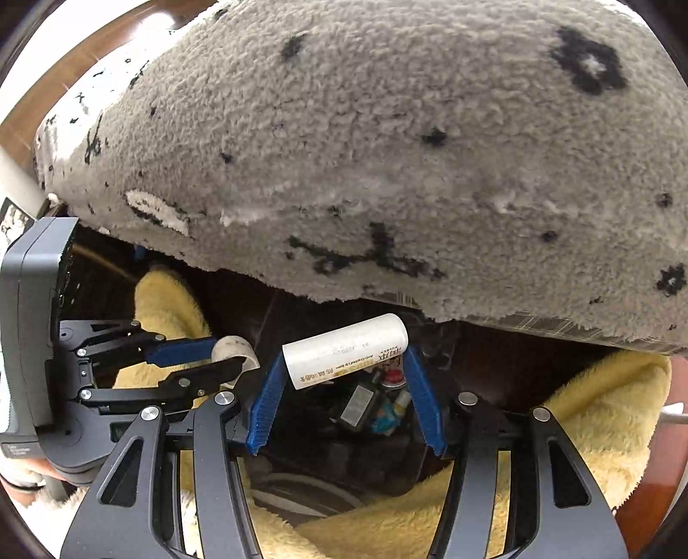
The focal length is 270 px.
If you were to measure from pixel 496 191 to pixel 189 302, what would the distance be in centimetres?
52.8

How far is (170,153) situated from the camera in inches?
4.75

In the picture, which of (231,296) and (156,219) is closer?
(156,219)

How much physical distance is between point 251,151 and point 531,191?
12.0 cm

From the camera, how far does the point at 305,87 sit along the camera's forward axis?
74 millimetres

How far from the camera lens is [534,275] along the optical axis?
0.110 metres

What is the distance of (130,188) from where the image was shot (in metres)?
0.168

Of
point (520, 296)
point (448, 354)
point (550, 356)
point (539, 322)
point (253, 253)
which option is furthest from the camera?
point (550, 356)

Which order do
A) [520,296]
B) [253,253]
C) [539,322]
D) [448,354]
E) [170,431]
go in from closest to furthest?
1. [170,431]
2. [520,296]
3. [539,322]
4. [253,253]
5. [448,354]

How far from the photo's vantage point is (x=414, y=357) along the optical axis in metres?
0.102

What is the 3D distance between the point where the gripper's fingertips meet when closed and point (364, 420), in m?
0.278

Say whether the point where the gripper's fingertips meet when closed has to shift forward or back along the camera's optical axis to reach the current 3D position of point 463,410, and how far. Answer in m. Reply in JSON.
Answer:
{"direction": "back", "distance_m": 0.060}

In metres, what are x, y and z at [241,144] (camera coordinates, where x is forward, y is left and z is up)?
(0.105, 0.048, 0.065)

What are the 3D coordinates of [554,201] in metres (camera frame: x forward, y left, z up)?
(0.072, -0.079, 0.031)

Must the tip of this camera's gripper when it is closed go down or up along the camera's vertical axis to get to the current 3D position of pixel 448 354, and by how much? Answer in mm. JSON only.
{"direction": "down", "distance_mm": 29}

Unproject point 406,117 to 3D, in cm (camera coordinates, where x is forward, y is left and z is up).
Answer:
(7.4, -2.1, 5.5)

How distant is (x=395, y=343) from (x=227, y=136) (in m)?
0.123

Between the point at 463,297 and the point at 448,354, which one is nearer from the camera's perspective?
the point at 463,297

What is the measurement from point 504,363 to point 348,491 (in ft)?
0.859

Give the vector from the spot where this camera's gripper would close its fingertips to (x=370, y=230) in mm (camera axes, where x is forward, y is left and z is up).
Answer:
(2, -12, 63)

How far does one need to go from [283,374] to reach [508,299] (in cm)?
12.9

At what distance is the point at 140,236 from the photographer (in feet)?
0.892

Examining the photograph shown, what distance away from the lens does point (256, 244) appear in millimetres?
183

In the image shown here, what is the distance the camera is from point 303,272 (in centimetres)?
20.1

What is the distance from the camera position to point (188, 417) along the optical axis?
0.070m

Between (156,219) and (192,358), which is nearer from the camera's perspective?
(192,358)

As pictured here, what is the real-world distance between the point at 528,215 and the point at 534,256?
26 mm
